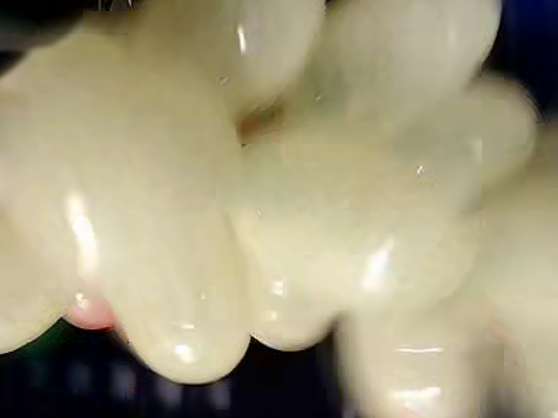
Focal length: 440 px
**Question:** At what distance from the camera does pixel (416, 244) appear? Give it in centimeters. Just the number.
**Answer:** 7.5

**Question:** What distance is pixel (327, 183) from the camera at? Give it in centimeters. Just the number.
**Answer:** 7.1

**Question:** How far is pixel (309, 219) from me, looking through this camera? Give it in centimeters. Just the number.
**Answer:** 7.1

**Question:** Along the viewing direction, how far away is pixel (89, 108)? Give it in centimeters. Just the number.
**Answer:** 6.3

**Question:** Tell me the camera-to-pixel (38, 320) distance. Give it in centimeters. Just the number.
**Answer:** 7.7

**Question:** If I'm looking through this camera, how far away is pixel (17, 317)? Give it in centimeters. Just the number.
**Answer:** 7.5

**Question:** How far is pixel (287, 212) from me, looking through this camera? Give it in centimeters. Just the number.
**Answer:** 7.1

